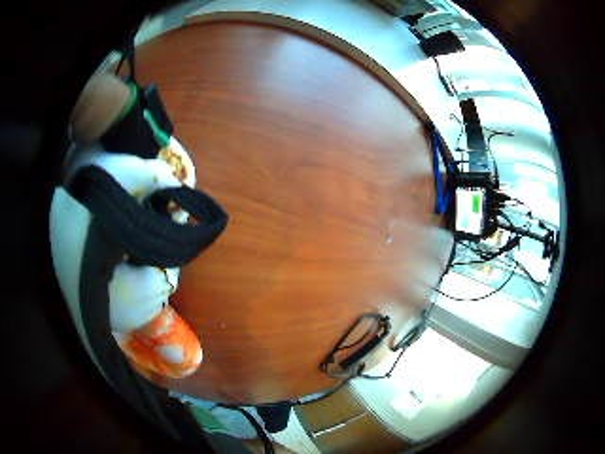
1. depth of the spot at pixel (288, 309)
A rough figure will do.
It's roughly 12 cm from the lens.
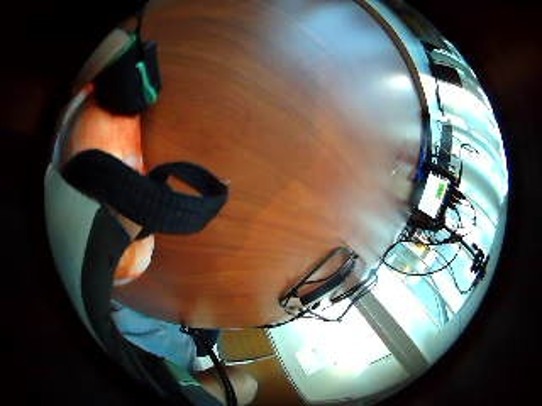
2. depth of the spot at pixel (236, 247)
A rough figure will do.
It's roughly 9 cm from the lens.
